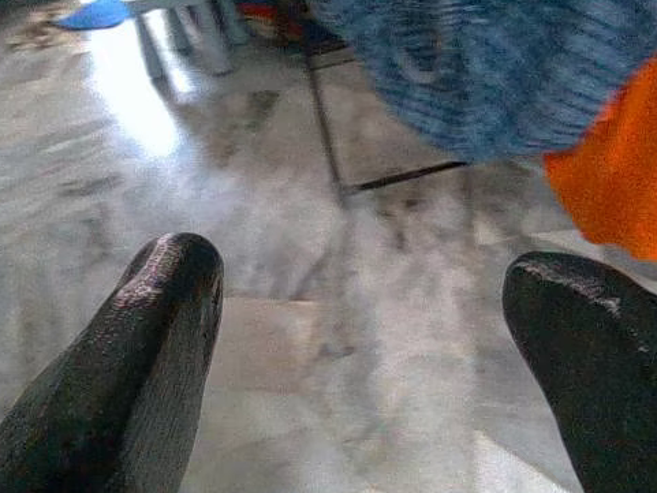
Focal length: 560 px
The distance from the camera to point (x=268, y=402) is 0.942 meters.
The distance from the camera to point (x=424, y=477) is 0.826 meters.
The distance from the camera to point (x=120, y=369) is 0.063 meters.
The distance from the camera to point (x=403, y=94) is 0.744 meters.
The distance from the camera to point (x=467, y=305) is 1.033 meters.
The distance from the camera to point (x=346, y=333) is 1.021 meters.
